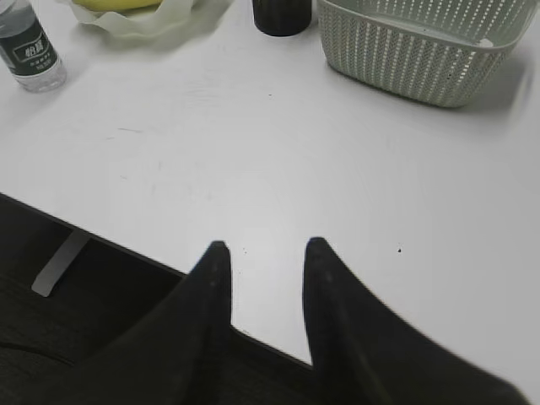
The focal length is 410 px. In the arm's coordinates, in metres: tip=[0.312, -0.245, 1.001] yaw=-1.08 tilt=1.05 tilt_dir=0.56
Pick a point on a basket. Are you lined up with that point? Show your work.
Basket: at (423, 42)
Where the gripper would land, going straight down: (299, 397)
Offset right in the image ≈ 0.132 m
Offset up in the image ≈ 0.273 m
Image right, in the arm's axes = (cos(yaw), sin(yaw)) = (cos(-1.08), sin(-1.08)) = (0.471, -0.882)
Image up, in the arm's axes = (-sin(yaw), cos(yaw)) = (0.882, 0.471)
Move = offset right × image right + offset up × image up = 0.132 × (0.471, -0.882) + 0.273 × (0.882, 0.471) = (0.303, 0.012) m
Target = tip + move = (0.312, -0.245) + (0.303, 0.012) = (0.615, -0.233) m
Length of the move = √(0.303² + 0.012²) = 0.303 m
Lined up (within 0.02 m)? 0.303 ≥ 0.02, so no
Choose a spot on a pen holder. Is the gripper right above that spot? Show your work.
Pen holder: at (281, 15)
Where the gripper would land, going straight down: (299, 397)
Offset right in the image ≈ 0.004 m
Offset up in the image ≈ 0.411 m
Image right, in the arm's axes = (cos(yaw), sin(yaw)) = (cos(-1.08), sin(-1.08)) = (0.471, -0.882)
Image up, in the arm's axes = (-sin(yaw), cos(yaw)) = (0.882, 0.471)
Move = offset right × image right + offset up × image up = 0.004 × (0.471, -0.882) + 0.411 × (0.882, 0.471) = (0.364, 0.190) m
Target = tip + move = (0.312, -0.245) + (0.364, 0.190) = (0.676, -0.055) m
Length of the move = √(0.364² + 0.190²) = 0.411 m
Lined up (within 0.02 m)? 0.411 ≥ 0.02, so no
